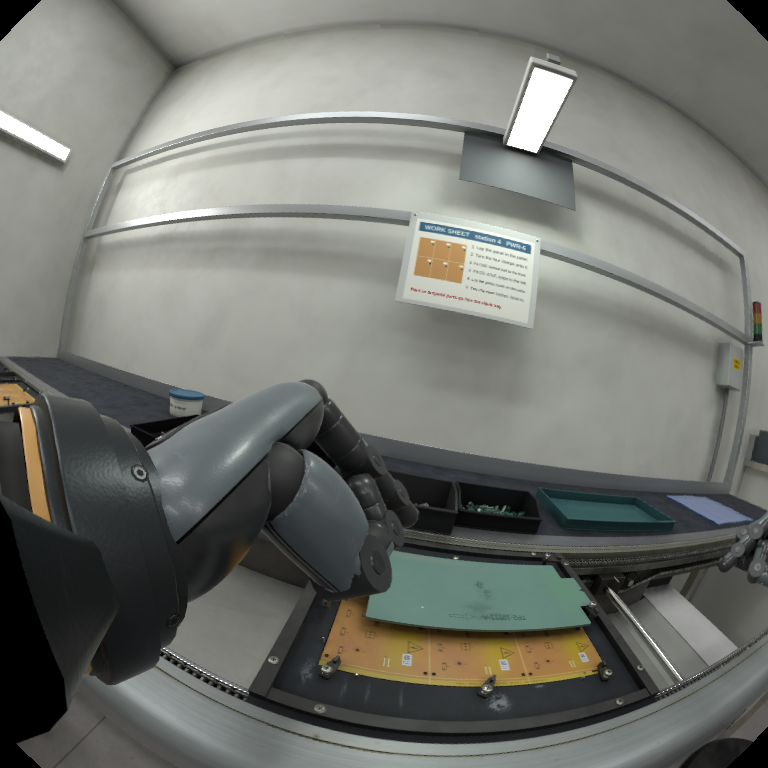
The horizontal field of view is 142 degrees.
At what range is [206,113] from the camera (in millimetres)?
839

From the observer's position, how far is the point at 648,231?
0.689 meters

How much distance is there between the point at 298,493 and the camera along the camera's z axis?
7.9cm

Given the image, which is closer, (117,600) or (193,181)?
(117,600)

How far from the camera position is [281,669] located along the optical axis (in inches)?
5.28

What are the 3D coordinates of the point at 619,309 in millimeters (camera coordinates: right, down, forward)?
(700, -222, 719)

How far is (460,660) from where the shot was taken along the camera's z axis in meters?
0.165

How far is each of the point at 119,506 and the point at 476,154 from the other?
0.967 metres

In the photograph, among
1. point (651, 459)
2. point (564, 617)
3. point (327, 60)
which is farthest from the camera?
point (327, 60)

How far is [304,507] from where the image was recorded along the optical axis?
79mm

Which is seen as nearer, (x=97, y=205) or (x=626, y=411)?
(x=626, y=411)

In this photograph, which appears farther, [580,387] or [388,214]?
[580,387]

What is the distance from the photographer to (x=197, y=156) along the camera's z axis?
0.844 m

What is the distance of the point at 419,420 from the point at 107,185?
1749mm

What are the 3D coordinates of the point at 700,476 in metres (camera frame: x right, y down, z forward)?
(1.186, 0.347, 0.688)

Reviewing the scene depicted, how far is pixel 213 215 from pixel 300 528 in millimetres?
986

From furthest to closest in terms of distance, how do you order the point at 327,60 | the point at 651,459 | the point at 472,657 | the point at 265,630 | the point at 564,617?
the point at 327,60, the point at 651,459, the point at 265,630, the point at 564,617, the point at 472,657

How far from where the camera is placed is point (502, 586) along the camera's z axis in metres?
0.249

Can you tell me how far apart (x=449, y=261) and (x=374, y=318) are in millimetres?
244

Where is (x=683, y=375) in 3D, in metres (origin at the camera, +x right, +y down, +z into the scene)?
(1.004, -0.028, 0.694)

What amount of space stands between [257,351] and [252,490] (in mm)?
842

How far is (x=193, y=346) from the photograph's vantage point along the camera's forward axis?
85.6 centimetres

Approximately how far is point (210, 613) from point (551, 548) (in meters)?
0.461
